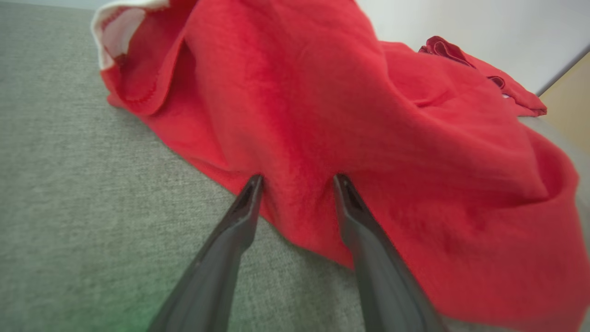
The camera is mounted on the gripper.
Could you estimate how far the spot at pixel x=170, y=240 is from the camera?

8.6 centimetres

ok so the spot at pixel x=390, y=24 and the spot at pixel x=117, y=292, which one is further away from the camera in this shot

The spot at pixel x=390, y=24

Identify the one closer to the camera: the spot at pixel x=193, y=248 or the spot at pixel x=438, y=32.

The spot at pixel x=193, y=248

